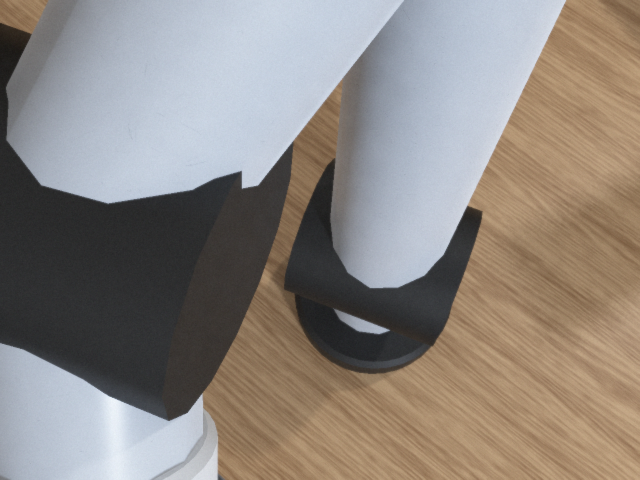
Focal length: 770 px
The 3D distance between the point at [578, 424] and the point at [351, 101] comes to 36 centimetres.
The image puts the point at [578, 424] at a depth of 55 centimetres.
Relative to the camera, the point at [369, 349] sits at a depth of 53 centimetres.
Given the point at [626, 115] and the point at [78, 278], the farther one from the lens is the point at [626, 115].
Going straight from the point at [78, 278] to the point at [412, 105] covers 13 centimetres.
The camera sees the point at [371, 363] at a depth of 53 centimetres.
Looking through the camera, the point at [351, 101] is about 29 centimetres away.
